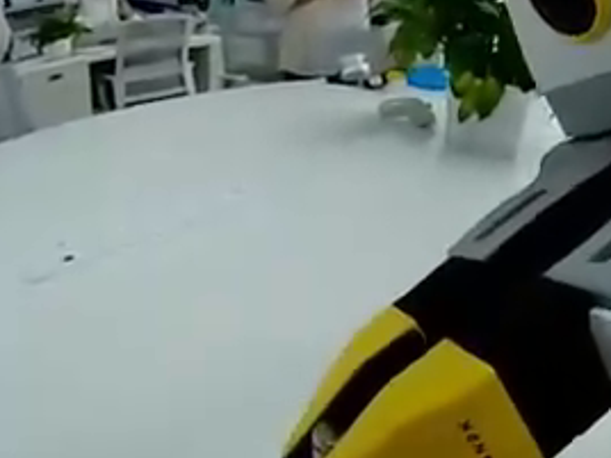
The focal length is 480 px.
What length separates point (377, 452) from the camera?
0.076m

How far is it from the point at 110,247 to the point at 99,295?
0.277 feet

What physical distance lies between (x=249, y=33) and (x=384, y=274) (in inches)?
95.26

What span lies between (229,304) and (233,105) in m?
0.734

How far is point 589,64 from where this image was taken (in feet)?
0.350

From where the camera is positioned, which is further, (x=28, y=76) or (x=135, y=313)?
(x=28, y=76)

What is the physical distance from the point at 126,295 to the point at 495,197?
0.462 metres

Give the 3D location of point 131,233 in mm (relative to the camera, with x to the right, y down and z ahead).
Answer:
(-177, 0, 470)

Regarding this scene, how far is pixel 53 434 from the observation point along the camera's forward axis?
0.787 ft

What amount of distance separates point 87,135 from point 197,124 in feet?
0.678

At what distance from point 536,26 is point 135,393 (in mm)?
282

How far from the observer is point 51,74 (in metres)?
2.423

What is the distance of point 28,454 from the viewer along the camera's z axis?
22.4cm

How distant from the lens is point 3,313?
0.344 m

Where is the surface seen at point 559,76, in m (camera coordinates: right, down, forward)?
(0.071, -0.047, 0.121)

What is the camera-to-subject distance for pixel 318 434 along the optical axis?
99 mm

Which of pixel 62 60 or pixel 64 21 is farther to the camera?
pixel 64 21

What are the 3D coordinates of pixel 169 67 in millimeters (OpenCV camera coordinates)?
(-851, -1039, 2849)

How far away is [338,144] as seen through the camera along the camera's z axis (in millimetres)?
757

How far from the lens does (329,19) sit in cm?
157.5

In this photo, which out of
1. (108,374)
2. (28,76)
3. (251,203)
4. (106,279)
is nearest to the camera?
(108,374)

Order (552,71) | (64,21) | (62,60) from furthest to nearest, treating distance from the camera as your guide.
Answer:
(64,21) > (62,60) > (552,71)
